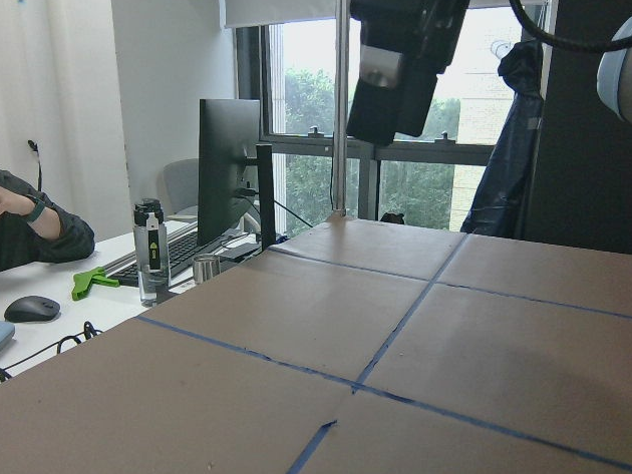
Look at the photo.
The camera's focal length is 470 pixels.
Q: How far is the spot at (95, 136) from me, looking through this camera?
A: 229.2 cm
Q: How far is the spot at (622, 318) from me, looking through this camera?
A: 78.9 cm
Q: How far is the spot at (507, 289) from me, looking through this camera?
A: 90.3 cm
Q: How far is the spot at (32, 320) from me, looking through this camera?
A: 96.2 cm
